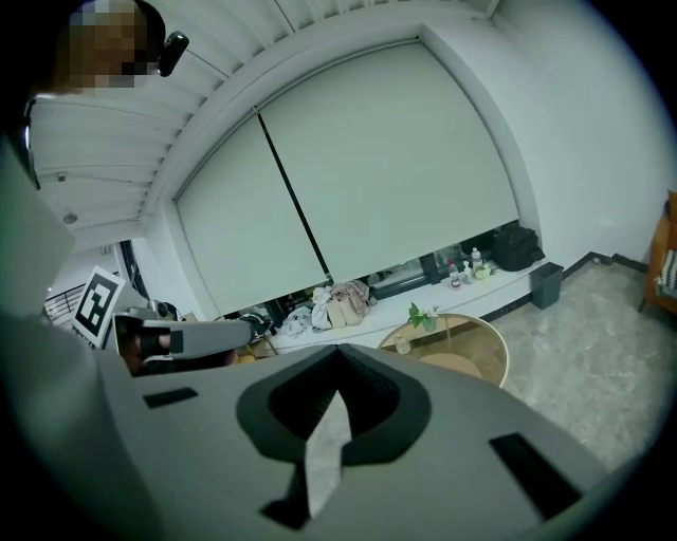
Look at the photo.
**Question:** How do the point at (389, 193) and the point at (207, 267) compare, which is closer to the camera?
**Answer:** The point at (389, 193)

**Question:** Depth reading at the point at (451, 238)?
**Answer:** 3.5 ft

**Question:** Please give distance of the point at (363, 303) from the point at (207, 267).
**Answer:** 6.5 ft

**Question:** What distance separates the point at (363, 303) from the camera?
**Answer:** 4.1 ft

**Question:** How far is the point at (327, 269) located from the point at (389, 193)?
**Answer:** 2.6 ft

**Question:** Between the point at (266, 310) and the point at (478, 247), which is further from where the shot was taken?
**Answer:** The point at (266, 310)

